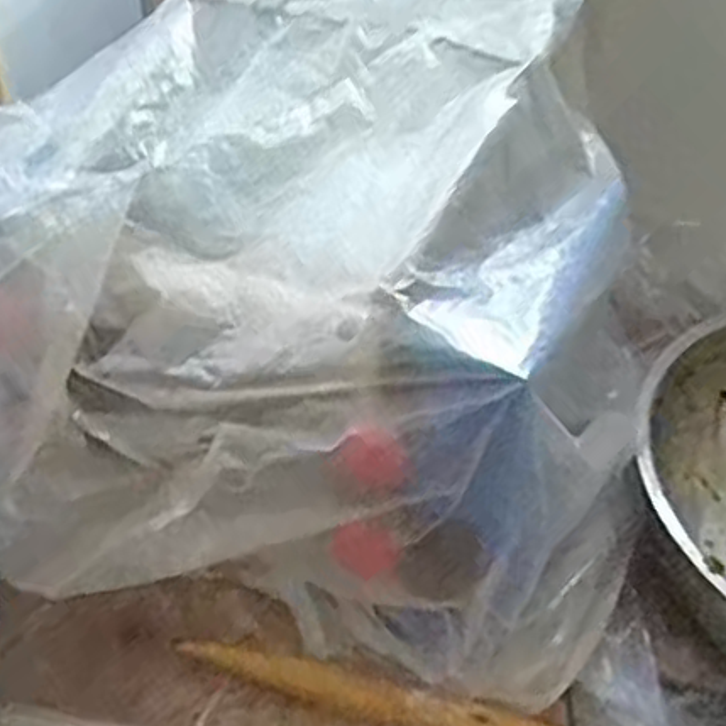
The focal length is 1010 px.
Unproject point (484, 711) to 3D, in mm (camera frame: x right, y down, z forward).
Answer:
(68, 194, 573)

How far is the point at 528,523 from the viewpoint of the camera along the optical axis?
1.595 ft

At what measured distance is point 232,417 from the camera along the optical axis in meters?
0.511

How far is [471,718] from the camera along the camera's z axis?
22.52 inches

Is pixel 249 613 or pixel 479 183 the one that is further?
pixel 249 613

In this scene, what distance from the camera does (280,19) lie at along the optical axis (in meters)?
0.575

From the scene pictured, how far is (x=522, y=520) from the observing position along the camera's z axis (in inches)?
19.04

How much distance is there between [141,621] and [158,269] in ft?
0.783

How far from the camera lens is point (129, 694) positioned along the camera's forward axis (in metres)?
0.625

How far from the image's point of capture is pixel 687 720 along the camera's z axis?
595mm

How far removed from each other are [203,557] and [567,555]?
0.210 metres

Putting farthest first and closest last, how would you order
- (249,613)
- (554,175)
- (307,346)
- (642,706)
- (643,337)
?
(643,337), (249,613), (642,706), (554,175), (307,346)

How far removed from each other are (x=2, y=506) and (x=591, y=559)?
327mm

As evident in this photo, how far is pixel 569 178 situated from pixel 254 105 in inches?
6.97

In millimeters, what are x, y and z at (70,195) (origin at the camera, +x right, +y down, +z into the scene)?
(-150, -86, 519)

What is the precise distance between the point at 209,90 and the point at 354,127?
88 millimetres

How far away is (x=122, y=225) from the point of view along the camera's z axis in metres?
0.526

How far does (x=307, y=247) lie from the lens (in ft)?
1.674

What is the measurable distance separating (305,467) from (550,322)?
0.131 metres

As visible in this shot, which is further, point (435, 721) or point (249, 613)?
point (249, 613)

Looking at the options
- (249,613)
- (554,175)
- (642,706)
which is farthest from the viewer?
(249,613)

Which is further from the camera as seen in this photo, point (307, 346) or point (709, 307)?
point (709, 307)

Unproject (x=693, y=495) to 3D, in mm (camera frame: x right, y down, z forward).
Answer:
(230, 92, 706)
